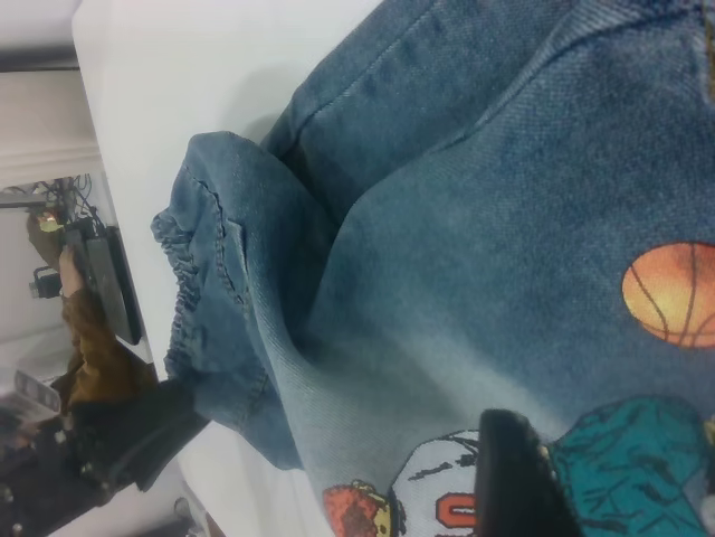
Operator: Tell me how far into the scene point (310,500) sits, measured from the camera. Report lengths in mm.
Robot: The range from the camera to point (310,500) is 477mm.
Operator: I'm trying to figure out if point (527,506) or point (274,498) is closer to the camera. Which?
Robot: The nearer to the camera, of point (527,506) and point (274,498), is point (527,506).
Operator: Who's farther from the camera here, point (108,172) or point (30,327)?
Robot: Between point (108,172) and point (30,327), the one lying at greater depth is point (30,327).
